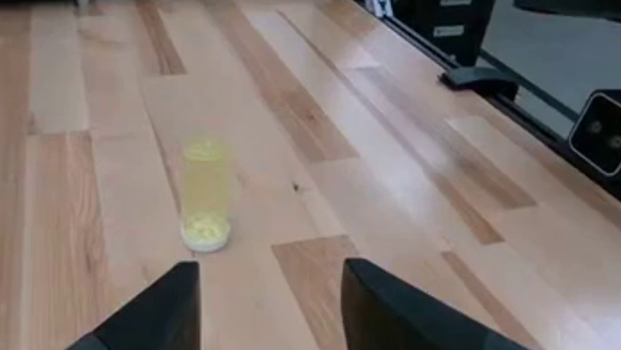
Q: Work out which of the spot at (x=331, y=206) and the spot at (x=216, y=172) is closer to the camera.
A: the spot at (x=216, y=172)
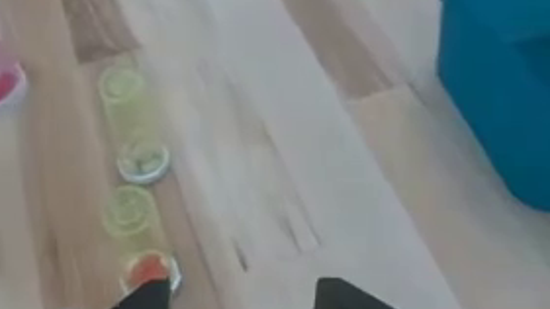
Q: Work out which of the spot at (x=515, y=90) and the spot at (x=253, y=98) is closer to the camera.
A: the spot at (x=515, y=90)
